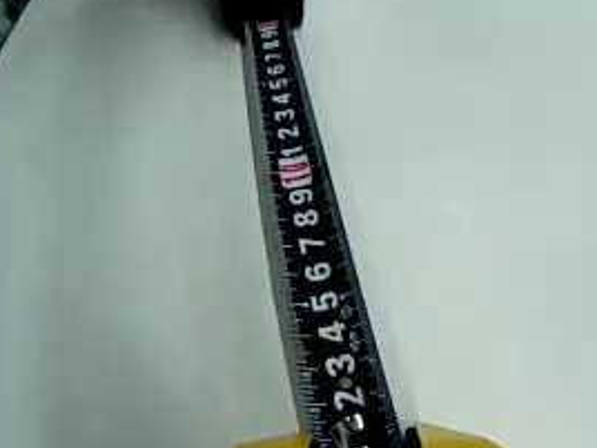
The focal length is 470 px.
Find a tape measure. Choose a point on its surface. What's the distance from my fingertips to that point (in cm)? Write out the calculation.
Where the fingertips would meet: at (364, 428), depth ≈ 12.5 cm
Tape measure: at (344, 397), depth ≈ 12.5 cm
Ahead = object depth − fingertip depth = 12.5 − 12.5 = 0.0 cm
Right of the fingertips ≈ -0.6 cm
Down from the fingertips ≈ -1.0 cm
Distance = √(ahead² + right² + down²) = √(0.0² + (-0.6)² + (-1.0)²) = 1.2 cm
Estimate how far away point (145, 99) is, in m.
0.210
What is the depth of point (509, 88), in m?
0.197
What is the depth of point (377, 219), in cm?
16.4
